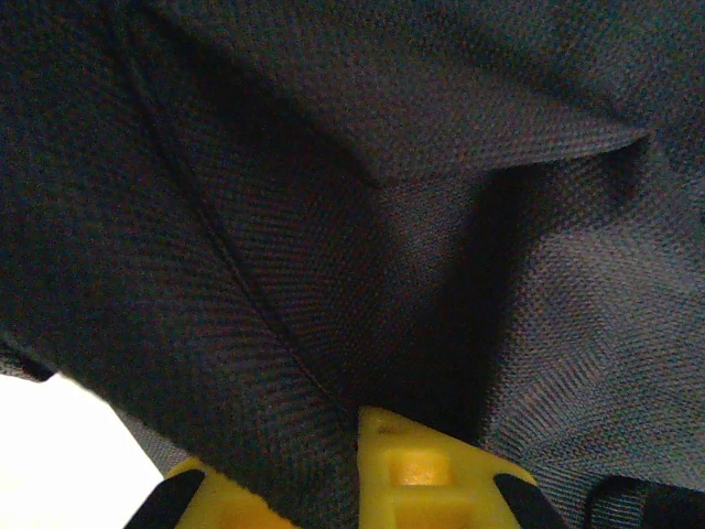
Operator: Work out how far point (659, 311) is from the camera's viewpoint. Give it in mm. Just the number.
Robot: 95
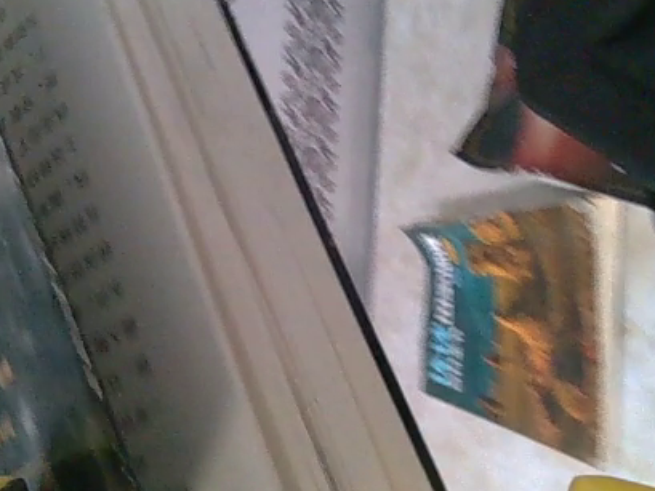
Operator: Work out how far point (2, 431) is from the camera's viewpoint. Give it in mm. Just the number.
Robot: 103
